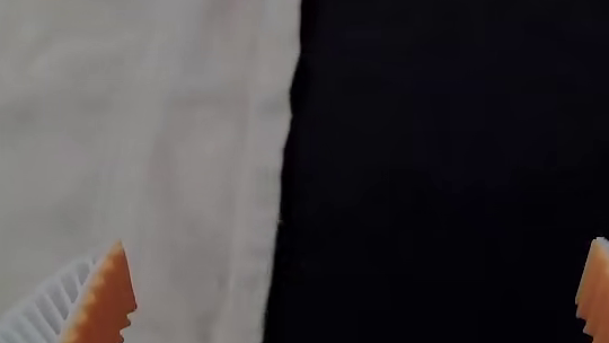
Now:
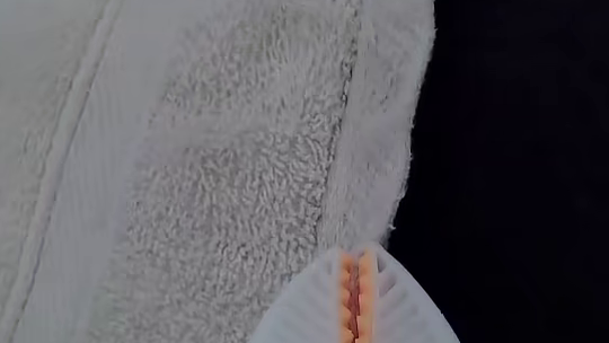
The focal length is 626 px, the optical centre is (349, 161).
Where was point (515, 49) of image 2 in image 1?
out of view
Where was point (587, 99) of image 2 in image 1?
out of view
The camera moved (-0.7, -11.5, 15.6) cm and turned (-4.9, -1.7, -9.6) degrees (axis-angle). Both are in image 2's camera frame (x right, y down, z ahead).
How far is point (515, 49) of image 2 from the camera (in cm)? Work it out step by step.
Match in image 1: out of view, so can't triangulate
Depth ≈ 14.0 cm
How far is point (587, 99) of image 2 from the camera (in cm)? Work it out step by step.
Match in image 1: out of view, so can't triangulate
Depth ≈ 13.1 cm
